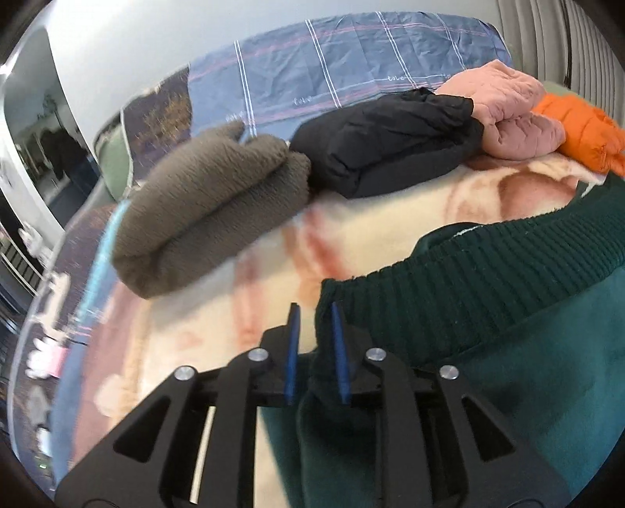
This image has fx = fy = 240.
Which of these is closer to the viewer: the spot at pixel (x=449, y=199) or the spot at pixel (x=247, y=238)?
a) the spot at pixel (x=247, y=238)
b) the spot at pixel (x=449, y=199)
b
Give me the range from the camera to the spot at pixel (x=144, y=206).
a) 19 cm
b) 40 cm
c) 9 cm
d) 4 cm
a
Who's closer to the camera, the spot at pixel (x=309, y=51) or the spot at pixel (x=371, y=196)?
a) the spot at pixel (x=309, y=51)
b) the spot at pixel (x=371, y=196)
b
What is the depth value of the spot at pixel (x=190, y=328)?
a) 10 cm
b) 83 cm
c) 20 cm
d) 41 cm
c
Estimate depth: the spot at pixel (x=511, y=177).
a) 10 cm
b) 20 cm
b
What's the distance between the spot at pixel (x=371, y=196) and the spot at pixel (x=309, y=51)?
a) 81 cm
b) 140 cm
a
